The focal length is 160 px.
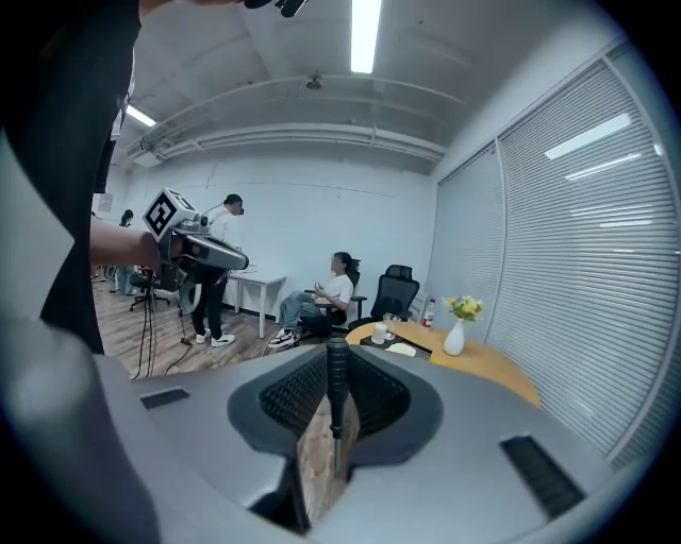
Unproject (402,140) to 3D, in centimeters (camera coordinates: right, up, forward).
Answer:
(76.6, 159.7, 161.7)

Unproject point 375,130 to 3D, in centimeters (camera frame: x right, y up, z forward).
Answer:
(40.9, 168.1, 156.7)

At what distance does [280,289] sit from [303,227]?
977mm

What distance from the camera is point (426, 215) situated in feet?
7.088

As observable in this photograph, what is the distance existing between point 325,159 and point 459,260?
91.23 inches

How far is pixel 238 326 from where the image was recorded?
6.407ft

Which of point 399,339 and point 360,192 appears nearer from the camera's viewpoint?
point 399,339

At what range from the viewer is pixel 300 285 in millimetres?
2281

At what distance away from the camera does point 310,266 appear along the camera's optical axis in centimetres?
226.6

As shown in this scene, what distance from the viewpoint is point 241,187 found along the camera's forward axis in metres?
2.264

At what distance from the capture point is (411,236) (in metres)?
2.181

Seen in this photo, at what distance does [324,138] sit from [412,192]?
149.4 centimetres

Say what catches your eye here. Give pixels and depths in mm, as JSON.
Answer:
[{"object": "slim screwdriver", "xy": [336, 388], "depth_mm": 100}]

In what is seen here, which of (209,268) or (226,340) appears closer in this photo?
(209,268)

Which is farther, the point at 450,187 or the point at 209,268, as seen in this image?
the point at 450,187

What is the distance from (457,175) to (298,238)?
2.219m

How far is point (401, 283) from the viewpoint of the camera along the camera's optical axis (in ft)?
6.072

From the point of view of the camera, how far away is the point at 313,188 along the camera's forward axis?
87.98 inches
